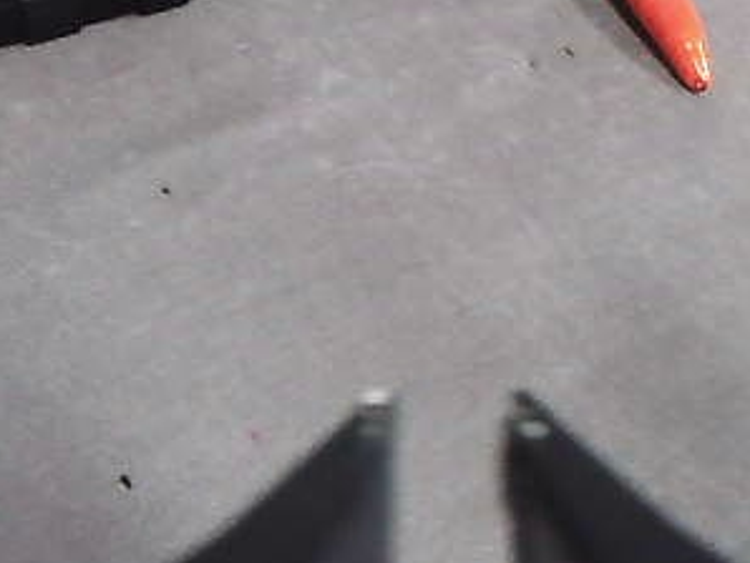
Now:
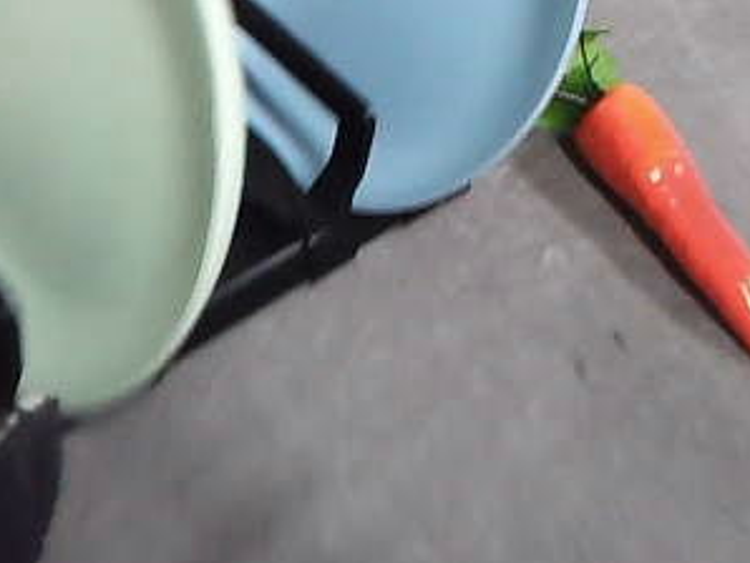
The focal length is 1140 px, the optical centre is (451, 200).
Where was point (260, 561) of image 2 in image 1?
[249, 129]
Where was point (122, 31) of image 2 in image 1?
out of view
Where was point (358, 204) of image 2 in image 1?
out of view
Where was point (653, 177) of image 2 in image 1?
out of view
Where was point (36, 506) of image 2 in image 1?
on the gripper
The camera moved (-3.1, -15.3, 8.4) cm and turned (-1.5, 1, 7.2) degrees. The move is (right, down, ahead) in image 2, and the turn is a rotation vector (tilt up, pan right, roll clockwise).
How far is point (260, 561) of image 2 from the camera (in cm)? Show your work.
Match in image 1: (249, 129)
Lens distortion: small
Without the rotation = (249, 129) rotated by (1.5, -1, -7.2) degrees = (219, 126)
Shift in y = 126 - 561 = -435 px
Pixels from centre = 126 - 200 = -74 px
Depth = (focal length · move down - pixels from centre · move ahead) / shift = (1140 · (-15.3) - (-74) · 8.4) / (-435) = (-17442 - (-621.6)) / (-435) = -16820.4 / (-435) = 38.7 cm
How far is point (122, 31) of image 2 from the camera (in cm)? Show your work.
Match in image 1: out of view, so can't triangulate
Depth ≈ 36.4 cm
